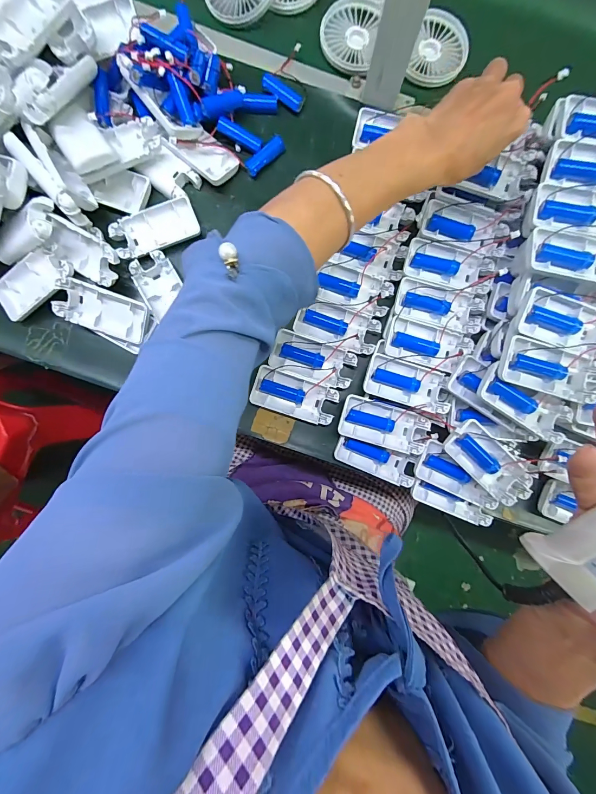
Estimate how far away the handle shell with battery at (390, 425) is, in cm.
35.3
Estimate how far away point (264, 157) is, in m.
0.363
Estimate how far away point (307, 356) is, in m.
0.358
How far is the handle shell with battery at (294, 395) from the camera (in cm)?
36.7
